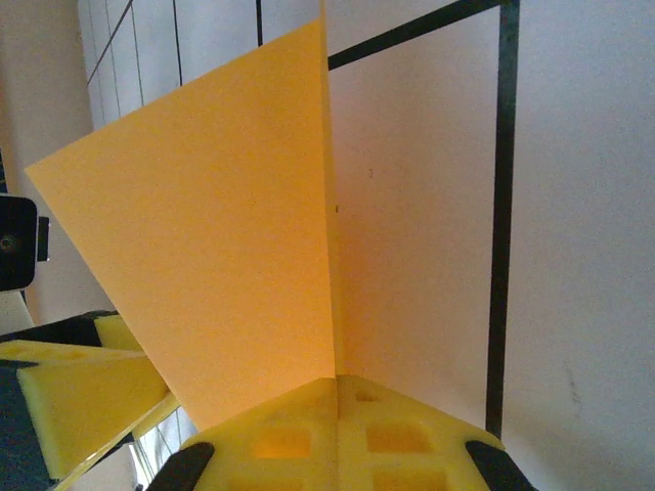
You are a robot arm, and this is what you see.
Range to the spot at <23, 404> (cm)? It's roughly 11.5 centimeters from the lens.
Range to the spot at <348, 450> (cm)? It's roughly 6.1 centimeters from the lens.
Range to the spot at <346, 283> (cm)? It's roughly 12.7 centimeters from the lens.
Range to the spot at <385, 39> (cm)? It's roughly 10.1 centimeters from the lens.
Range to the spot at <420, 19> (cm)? It's roughly 9.1 centimeters from the lens.
